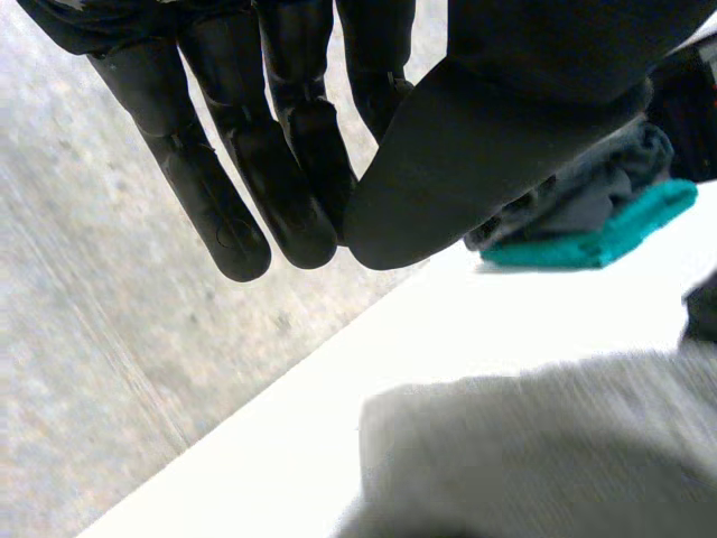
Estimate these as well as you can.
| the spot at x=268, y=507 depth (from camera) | 39 centimeters |
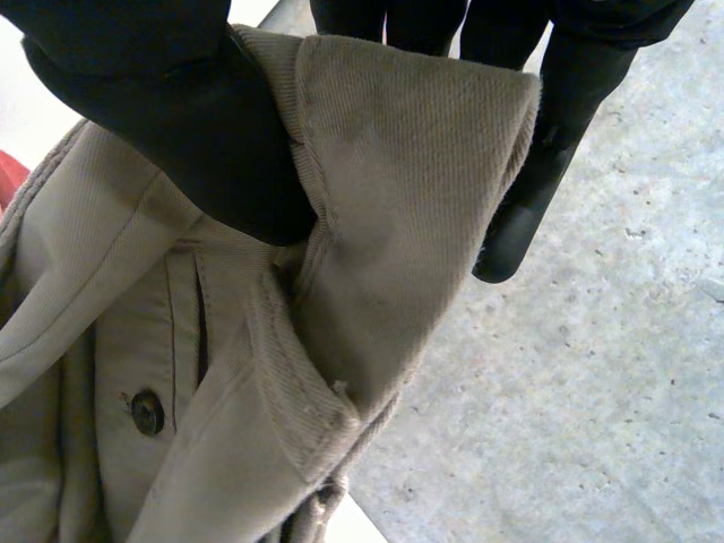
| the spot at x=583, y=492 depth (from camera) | 59 centimeters |
